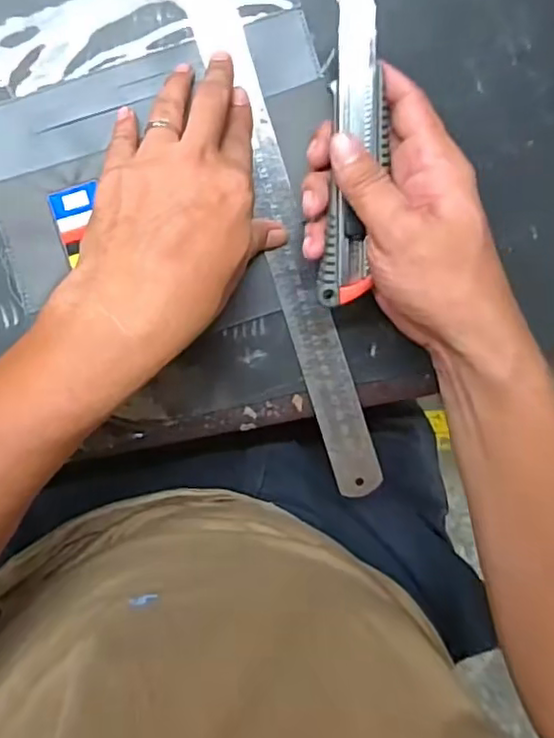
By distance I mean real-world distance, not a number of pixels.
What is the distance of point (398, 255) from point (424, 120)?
0.074 meters

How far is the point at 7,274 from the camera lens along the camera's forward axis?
0.358m

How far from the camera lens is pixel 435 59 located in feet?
1.193

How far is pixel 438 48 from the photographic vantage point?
1.192 ft

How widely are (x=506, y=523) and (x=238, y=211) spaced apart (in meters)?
0.212

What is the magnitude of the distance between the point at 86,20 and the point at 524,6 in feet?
0.896

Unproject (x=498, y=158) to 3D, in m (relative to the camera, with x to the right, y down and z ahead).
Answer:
(0.139, -0.135, 0.386)

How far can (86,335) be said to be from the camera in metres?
0.264

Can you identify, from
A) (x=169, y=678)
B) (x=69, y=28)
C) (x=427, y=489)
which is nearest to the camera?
(x=169, y=678)

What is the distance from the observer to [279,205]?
0.371m

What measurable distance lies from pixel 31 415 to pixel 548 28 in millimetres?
374

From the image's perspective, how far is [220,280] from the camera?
0.958 feet

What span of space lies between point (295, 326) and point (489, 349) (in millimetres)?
123

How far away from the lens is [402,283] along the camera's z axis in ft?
0.993

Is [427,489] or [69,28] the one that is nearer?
[69,28]

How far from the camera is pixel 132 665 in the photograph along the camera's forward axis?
296 millimetres

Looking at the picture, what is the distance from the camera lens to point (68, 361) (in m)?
0.265

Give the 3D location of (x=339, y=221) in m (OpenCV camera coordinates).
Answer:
(0.033, -0.082, 0.332)

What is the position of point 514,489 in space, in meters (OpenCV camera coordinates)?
(0.115, 0.053, 0.343)

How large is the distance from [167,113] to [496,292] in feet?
0.623

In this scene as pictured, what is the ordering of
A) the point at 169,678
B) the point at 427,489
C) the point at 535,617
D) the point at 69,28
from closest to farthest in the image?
1. the point at 169,678
2. the point at 69,28
3. the point at 535,617
4. the point at 427,489

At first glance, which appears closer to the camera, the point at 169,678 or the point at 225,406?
the point at 169,678
